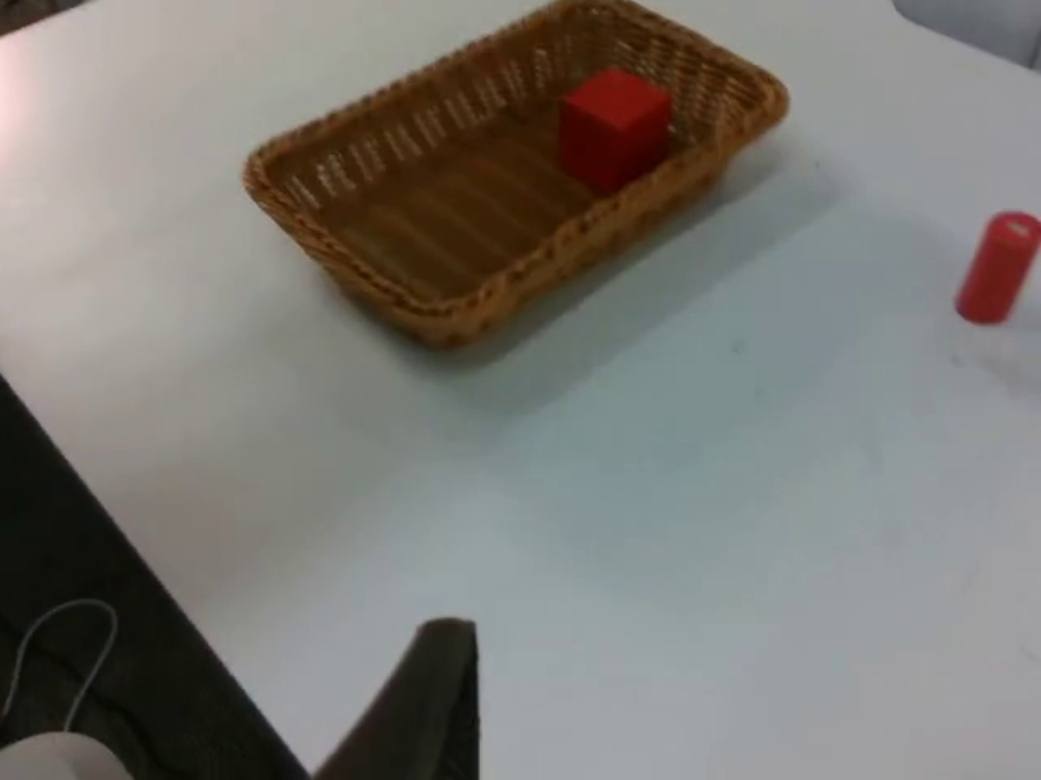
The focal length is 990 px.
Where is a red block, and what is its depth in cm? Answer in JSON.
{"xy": [615, 117], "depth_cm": 58.0}
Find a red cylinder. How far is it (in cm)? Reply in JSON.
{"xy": [1010, 242], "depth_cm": 50.5}
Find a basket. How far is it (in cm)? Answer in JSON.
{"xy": [428, 194], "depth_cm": 63.0}
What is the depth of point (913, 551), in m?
0.459
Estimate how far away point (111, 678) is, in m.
1.297
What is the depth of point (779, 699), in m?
0.416
